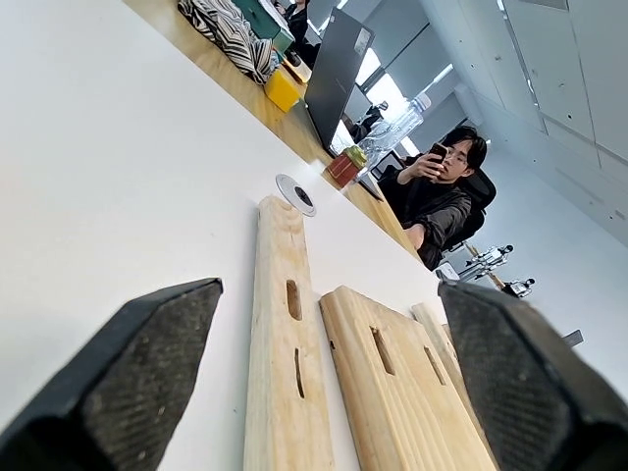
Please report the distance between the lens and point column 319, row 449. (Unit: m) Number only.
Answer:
0.126
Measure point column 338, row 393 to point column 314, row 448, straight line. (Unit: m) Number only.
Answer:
0.067
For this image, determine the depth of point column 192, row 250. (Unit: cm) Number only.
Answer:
16.8
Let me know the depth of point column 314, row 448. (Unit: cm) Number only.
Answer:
12.4
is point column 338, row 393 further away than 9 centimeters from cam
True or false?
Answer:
true
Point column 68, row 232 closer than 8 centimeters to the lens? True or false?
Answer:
false
